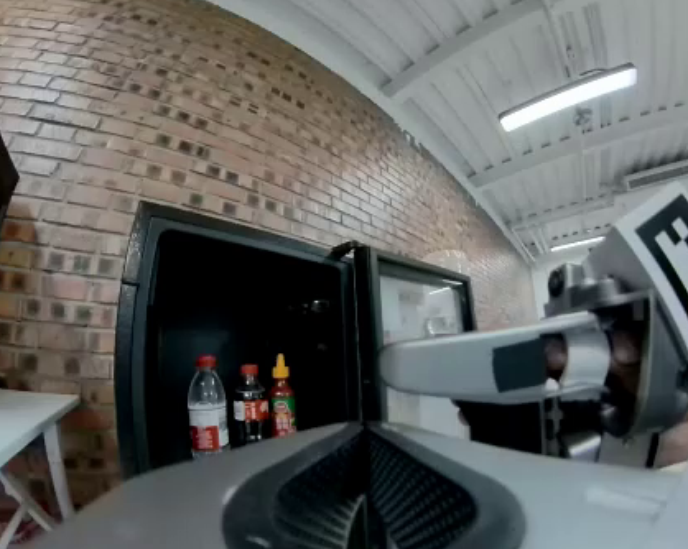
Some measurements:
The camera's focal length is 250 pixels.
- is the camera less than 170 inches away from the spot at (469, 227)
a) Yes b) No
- a
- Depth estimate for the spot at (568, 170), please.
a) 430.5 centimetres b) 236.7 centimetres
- b
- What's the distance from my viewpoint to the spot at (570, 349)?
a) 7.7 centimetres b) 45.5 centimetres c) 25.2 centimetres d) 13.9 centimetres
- a
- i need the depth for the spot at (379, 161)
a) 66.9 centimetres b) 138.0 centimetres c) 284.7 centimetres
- b
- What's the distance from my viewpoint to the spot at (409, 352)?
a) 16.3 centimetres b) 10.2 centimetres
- b
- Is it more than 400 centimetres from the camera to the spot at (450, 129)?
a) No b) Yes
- a
